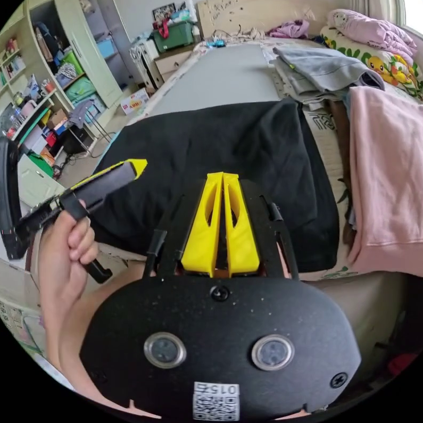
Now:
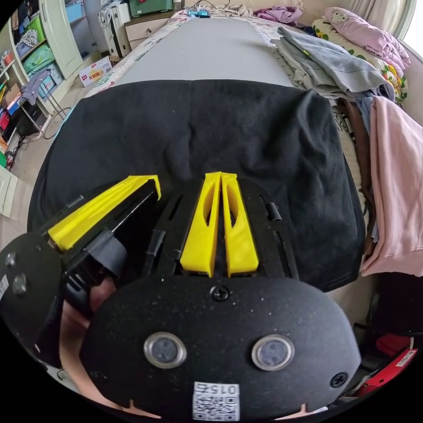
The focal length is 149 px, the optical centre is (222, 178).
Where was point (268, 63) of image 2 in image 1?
[264, 83]
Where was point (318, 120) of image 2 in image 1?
[281, 123]
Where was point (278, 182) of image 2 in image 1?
[239, 169]
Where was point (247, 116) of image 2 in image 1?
[227, 129]
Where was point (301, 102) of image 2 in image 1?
[267, 112]
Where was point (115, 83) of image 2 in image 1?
[148, 114]
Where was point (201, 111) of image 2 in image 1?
[199, 130]
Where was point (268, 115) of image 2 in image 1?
[242, 127]
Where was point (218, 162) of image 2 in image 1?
[203, 159]
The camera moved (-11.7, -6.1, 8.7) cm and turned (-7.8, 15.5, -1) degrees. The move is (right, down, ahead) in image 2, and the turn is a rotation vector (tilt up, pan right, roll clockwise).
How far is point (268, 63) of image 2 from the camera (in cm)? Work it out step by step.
In image 1: (264, 83)
Lens distortion: too large to triangulate
Depth by eye ≈ 39.3 cm
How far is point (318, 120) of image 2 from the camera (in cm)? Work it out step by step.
In image 1: (281, 123)
Lens distortion: too large to triangulate
Depth by eye ≈ 21.8 cm
